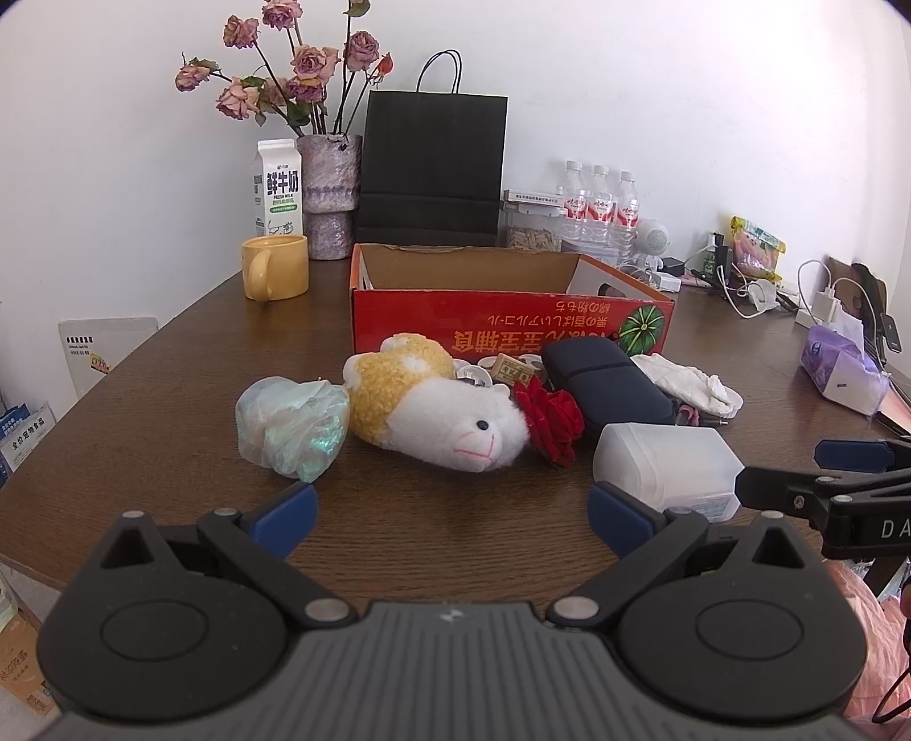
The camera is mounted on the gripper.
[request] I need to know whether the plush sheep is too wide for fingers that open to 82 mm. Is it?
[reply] yes
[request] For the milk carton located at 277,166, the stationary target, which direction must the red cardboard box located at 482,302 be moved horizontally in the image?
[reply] left
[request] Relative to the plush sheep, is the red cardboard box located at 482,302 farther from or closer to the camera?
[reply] farther
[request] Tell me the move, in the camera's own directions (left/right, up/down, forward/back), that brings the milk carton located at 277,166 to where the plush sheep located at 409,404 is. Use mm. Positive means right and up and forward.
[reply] [274, -378, -369]
